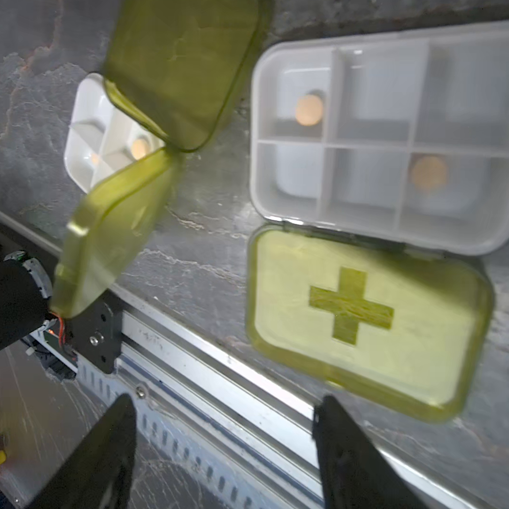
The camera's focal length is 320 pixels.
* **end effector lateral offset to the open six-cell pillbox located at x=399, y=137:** right 58 mm
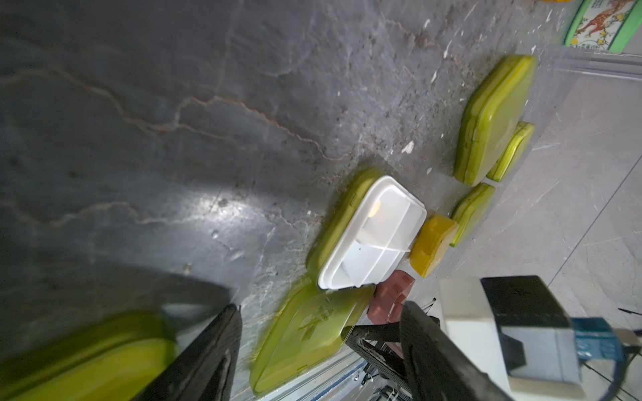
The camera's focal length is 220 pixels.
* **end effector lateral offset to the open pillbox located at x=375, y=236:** right 31 mm
